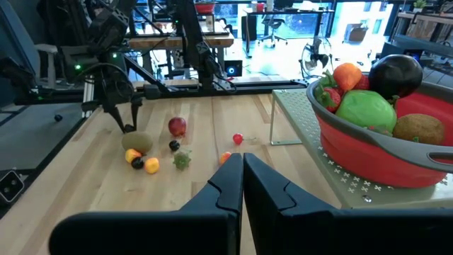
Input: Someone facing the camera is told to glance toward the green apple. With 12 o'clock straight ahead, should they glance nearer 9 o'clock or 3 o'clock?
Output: 9 o'clock
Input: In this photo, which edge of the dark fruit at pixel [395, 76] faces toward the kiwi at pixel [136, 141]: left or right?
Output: left
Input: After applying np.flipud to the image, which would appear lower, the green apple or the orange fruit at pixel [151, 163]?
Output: the green apple
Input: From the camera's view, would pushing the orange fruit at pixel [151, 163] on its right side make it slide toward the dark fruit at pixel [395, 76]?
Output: no
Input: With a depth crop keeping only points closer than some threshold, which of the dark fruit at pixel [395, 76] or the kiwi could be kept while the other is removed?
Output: the dark fruit
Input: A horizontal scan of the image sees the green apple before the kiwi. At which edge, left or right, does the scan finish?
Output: left
